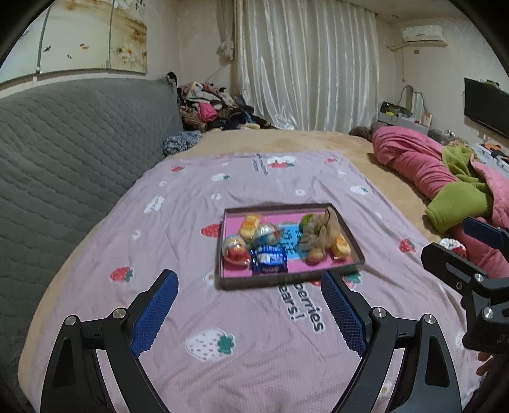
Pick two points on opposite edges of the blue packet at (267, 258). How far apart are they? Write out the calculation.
Physical size ≈ 7.4 cm
Endpoints: (251, 260), (286, 257)
Apparent size = √((286 − 251)² + (260 − 257)²) = 35 px
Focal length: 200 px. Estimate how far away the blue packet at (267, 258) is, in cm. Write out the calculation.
Depth = focal length × physical size / apparent size = 200 × 7.4 / 35 = 42.3 cm
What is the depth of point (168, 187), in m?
0.686
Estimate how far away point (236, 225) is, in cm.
51.4
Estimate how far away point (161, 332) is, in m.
0.268
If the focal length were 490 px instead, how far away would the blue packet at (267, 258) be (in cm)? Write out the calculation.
Depth = focal length × physical size / apparent size = 490 × 7.4 / 35 = 103.6 cm
